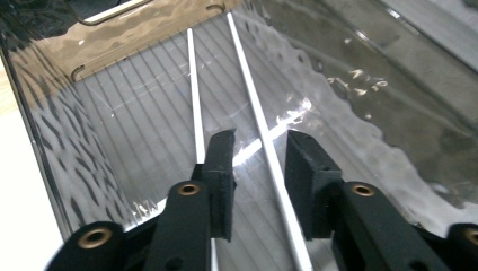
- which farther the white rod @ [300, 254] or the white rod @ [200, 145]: The white rod @ [200, 145].
